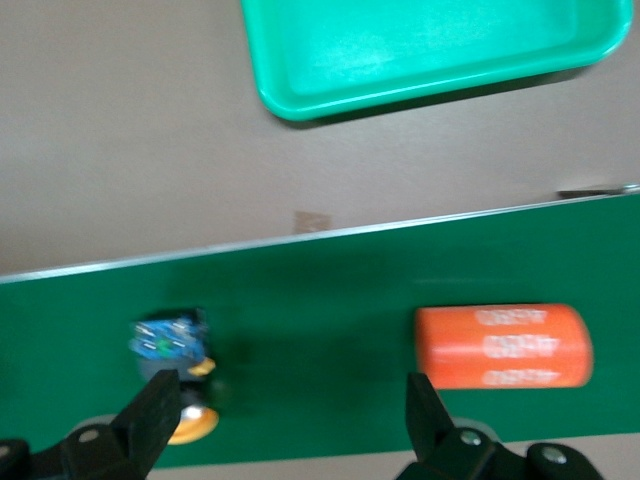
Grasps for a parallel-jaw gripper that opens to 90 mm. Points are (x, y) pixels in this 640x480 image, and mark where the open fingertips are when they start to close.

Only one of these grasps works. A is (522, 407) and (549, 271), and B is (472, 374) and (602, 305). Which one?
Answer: A

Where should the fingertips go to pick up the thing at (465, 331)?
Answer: [[492, 290], [494, 393]]

